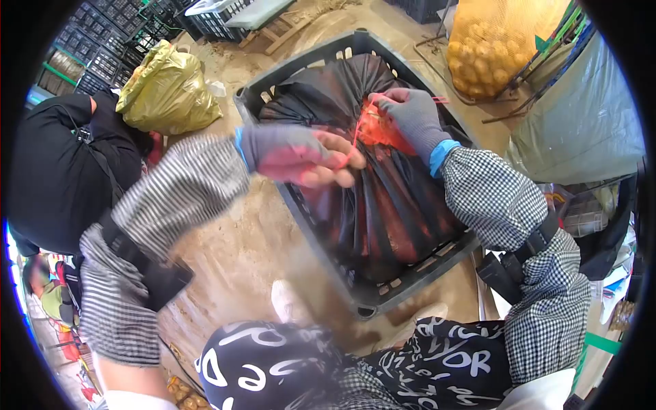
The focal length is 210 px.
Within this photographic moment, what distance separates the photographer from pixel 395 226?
1.024 ft

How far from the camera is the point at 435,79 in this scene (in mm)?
613

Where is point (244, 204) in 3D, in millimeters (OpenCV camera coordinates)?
(-280, -15, 631)

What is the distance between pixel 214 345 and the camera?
0.145 meters

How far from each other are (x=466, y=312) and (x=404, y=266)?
1.427 ft

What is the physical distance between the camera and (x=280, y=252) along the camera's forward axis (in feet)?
1.993

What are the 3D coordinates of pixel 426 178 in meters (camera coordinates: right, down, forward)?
(0.142, -0.047, 0.295)

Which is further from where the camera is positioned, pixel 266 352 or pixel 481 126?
pixel 481 126

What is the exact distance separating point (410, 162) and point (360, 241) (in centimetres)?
14.1

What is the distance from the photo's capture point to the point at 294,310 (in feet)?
1.710

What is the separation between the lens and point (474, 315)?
0.512 meters

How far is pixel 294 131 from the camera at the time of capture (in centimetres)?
23.3

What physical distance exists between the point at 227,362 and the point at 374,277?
0.884 ft

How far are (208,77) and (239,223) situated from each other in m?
0.795

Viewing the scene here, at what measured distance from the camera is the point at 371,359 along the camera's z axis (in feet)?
1.225

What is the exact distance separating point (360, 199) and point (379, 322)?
438mm

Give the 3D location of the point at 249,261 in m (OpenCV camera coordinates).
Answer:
(-0.259, 0.166, 0.615)

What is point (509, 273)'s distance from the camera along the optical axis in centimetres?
16.2

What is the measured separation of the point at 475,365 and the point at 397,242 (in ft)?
0.720
